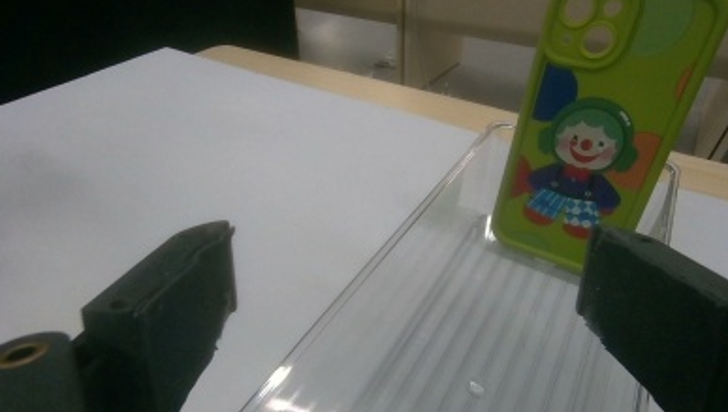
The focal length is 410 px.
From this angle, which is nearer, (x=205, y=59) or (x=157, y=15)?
(x=205, y=59)

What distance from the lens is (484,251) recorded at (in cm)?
26.7

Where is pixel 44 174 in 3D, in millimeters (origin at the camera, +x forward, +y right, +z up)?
(367, -287, 29)

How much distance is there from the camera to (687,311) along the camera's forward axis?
0.067 metres

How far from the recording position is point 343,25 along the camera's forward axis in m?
2.823

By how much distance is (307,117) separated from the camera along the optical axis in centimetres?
42.9

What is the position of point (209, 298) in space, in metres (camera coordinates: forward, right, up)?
(0.078, -0.029, -0.018)

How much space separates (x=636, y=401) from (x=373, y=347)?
0.127 meters

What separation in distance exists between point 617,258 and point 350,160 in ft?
0.956

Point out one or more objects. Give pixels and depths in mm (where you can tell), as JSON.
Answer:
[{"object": "clear tray", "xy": [384, 298]}, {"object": "phone case", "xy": [612, 128], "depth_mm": 209}]

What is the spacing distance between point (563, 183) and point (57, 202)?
0.378 meters

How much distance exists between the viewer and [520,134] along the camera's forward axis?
0.769ft

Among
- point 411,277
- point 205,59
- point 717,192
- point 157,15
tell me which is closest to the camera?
point 411,277

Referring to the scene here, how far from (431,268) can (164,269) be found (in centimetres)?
20.8

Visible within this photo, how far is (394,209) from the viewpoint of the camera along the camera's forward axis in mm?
308

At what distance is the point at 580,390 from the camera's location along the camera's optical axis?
0.632 ft

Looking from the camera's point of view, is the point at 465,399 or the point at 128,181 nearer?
the point at 465,399

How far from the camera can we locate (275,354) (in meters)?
0.219
